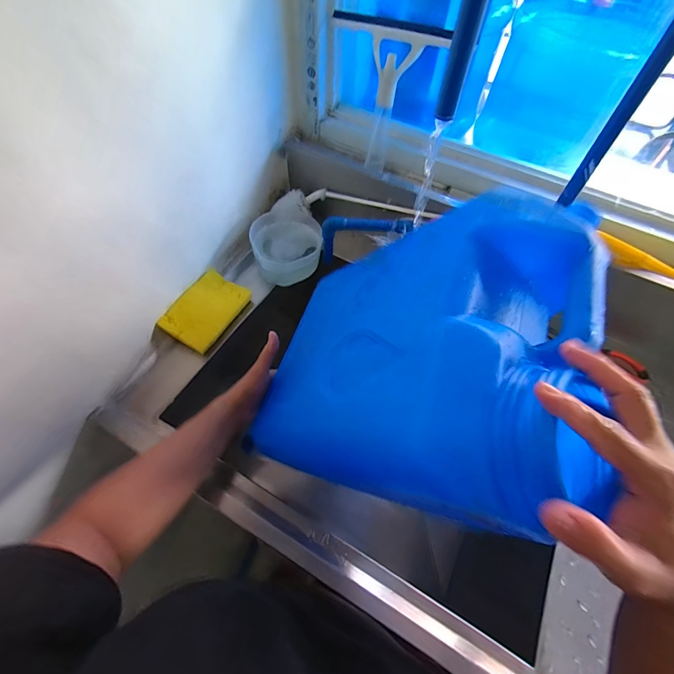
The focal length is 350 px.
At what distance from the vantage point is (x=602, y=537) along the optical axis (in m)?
0.188

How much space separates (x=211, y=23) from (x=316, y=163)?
28.8 centimetres

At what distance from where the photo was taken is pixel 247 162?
2.133 ft

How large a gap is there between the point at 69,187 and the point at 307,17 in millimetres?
503

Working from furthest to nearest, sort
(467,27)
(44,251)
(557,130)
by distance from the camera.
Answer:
1. (557,130)
2. (44,251)
3. (467,27)

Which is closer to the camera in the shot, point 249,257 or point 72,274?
point 72,274

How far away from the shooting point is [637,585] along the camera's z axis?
0.188 metres

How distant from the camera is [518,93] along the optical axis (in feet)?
2.312

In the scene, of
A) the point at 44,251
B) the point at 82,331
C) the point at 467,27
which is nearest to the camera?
the point at 467,27

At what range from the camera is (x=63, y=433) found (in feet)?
1.626

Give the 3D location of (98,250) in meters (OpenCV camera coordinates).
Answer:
(-0.297, -0.107, 0.434)

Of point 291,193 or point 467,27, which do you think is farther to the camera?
point 291,193

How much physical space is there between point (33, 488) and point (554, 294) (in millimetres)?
701

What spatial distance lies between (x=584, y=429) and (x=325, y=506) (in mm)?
782

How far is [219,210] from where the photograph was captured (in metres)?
0.633

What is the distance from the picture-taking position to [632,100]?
385 mm

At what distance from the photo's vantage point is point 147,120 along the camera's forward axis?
1.408 feet

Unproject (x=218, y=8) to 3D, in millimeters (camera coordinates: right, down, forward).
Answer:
(-160, -442, 468)

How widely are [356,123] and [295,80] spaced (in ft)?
0.481

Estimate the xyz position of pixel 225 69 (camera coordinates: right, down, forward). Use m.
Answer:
(-0.166, -0.398, 0.519)

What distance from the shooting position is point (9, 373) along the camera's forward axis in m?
0.386

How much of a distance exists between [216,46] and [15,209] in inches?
14.09

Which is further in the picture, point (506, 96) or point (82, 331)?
point (506, 96)
